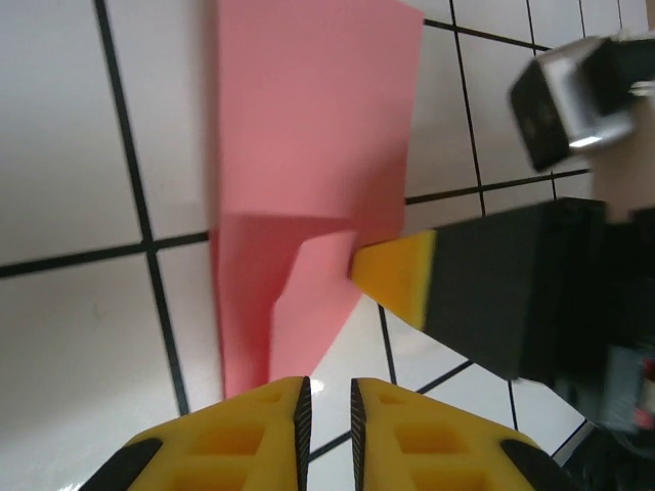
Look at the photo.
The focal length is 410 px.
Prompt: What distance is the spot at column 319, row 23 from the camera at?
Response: 18.3 cm or so.

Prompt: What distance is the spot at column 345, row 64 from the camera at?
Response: 19.1 cm or so.

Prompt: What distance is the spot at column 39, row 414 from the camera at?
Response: 11.8 cm or so.

